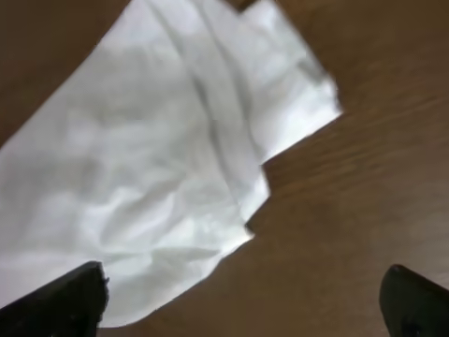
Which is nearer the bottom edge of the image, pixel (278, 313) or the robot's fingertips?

Pixel (278, 313) is closer to the bottom edge than the robot's fingertips.

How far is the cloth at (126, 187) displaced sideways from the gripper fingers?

About 3.1 inches to the left, I think.

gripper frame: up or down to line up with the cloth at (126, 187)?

You'd move down.

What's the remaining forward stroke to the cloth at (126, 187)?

About 4.1 inches.

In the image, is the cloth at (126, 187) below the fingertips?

No.

